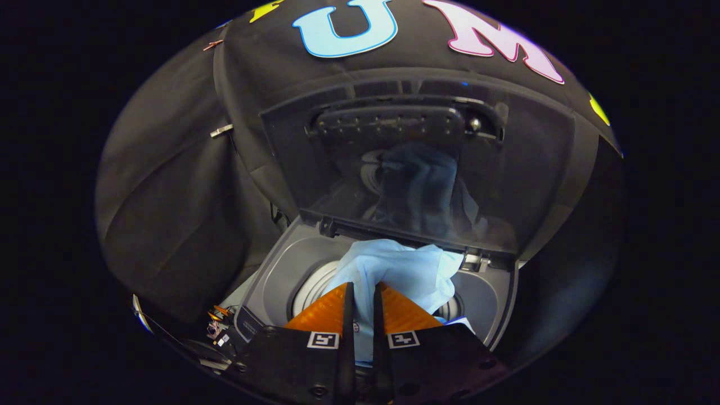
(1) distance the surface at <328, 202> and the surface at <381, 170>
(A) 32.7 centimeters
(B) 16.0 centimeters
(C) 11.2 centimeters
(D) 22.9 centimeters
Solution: C
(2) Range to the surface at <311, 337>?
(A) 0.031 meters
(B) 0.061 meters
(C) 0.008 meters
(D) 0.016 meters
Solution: B
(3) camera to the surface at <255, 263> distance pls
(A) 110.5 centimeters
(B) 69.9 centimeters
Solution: A
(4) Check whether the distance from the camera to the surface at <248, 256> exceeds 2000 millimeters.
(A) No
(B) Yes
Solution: A
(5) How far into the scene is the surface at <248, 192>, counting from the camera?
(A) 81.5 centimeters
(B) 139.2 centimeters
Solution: A
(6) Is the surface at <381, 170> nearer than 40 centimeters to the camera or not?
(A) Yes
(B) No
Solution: A
